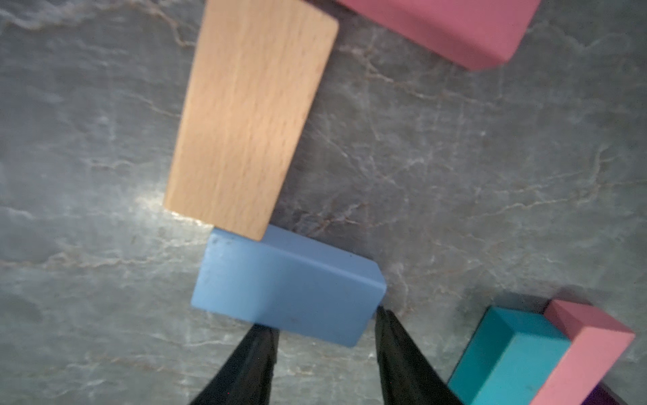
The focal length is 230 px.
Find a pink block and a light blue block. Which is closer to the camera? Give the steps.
Pink block: pixel (578, 367), depth ≈ 10.4 cm
Light blue block: pixel (288, 283), depth ≈ 7.4 cm
Depths: 7.4 < 10.4
Answer: light blue block
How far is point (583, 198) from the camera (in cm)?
9.2
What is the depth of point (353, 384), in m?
0.114
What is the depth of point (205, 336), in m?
0.097
